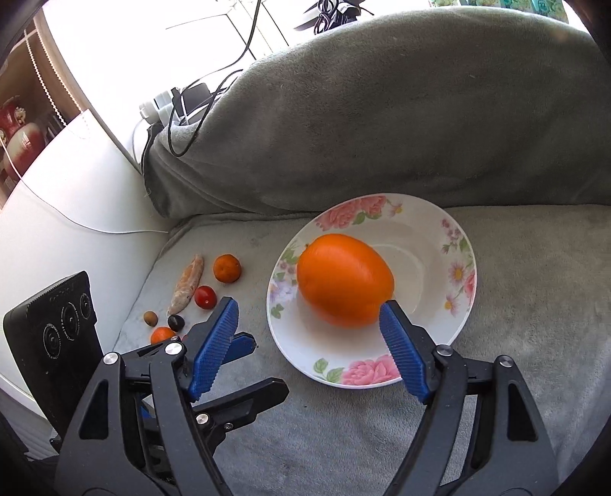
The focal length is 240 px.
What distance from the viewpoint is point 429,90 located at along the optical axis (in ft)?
0.441

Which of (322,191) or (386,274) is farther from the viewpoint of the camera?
(322,191)

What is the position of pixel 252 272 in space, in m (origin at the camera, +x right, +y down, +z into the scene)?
(-0.068, 0.040, 0.289)

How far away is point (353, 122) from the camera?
17.9cm

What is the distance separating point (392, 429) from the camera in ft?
0.379

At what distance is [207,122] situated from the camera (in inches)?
8.10

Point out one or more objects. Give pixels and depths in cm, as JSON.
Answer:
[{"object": "orange", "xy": [343, 279], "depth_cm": 15.6}, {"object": "plate", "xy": [419, 244], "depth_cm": 19.2}]

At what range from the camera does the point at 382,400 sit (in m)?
0.134

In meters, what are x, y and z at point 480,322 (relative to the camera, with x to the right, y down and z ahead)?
(0.132, 0.062, 0.135)

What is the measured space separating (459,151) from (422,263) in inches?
4.20

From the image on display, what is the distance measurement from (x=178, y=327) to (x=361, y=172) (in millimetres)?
307

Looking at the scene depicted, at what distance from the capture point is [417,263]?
0.187 metres

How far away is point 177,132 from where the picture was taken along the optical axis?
0.235 metres

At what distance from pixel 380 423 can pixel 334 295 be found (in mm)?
103

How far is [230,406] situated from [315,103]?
0.217 m

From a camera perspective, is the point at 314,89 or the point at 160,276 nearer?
the point at 314,89

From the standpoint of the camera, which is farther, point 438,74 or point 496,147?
point 496,147

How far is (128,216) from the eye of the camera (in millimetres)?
406
